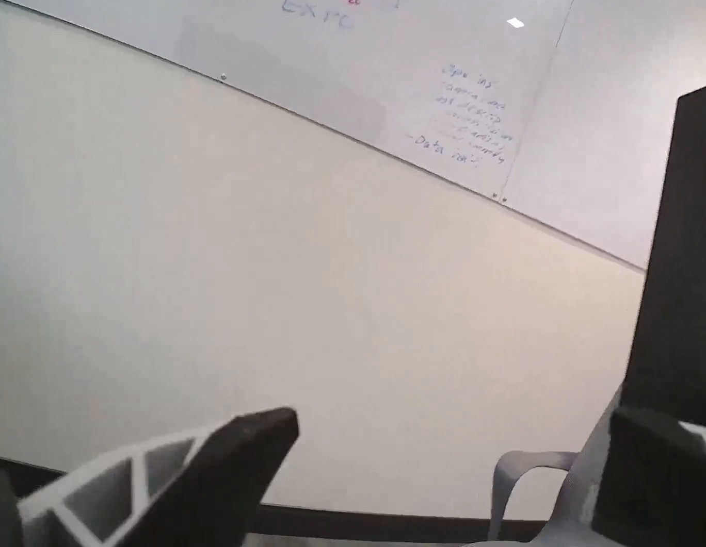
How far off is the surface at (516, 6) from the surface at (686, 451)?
approx 1.721 metres
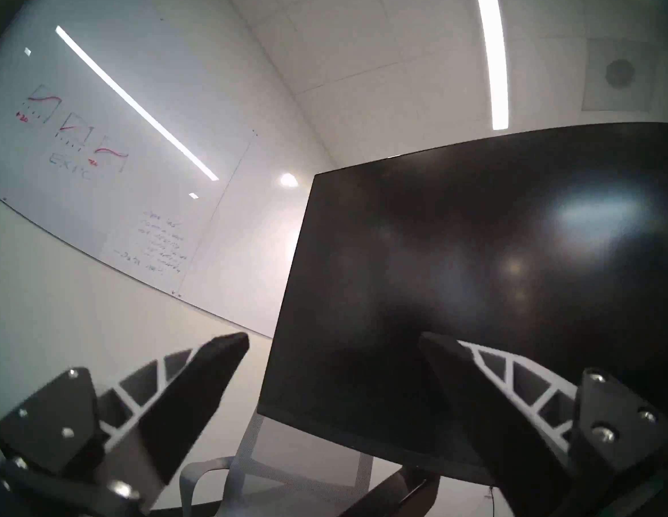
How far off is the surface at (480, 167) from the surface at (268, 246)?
approx 1.803 metres
